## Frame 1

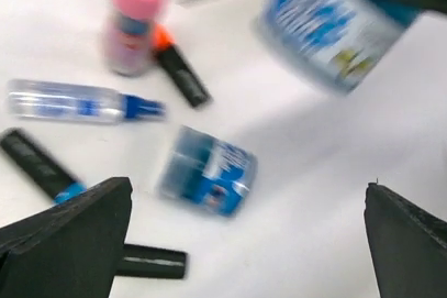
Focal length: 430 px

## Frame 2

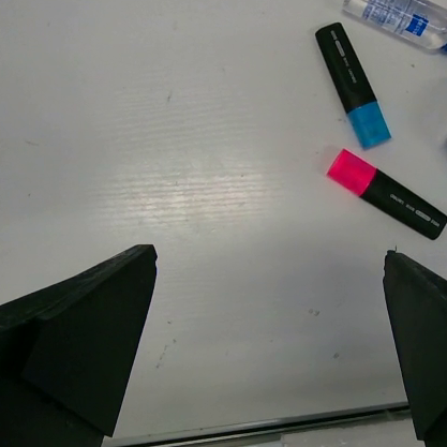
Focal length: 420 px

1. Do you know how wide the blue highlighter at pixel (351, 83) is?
Approx. 2.6 cm.
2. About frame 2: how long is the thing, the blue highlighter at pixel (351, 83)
Approx. 10.5 cm.
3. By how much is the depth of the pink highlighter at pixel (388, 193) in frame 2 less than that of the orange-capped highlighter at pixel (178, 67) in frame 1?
10.8 cm.
